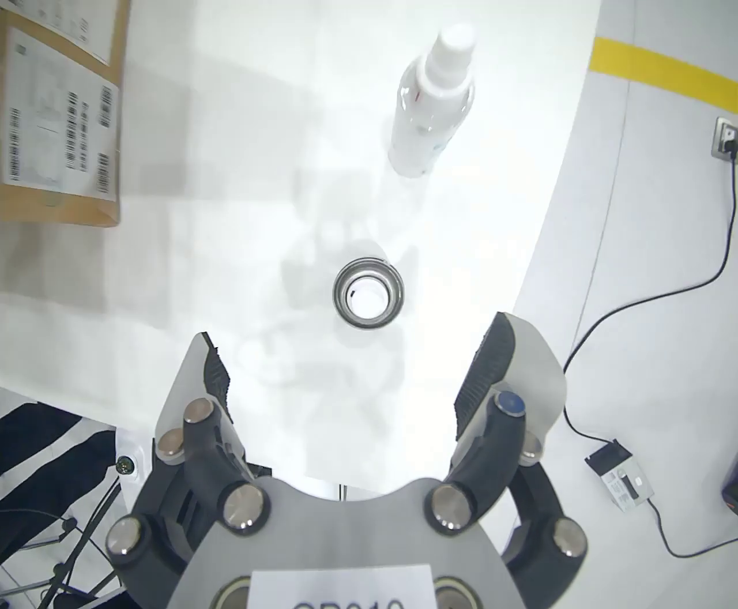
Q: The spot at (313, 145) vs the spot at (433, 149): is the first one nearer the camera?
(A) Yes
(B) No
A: (B) No
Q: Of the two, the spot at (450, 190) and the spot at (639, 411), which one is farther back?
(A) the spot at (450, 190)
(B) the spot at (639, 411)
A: (B) the spot at (639, 411)
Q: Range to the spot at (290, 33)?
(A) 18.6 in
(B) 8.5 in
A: (B) 8.5 in
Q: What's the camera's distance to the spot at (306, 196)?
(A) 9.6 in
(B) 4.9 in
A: (A) 9.6 in
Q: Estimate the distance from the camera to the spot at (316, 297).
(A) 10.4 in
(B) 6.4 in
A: (A) 10.4 in
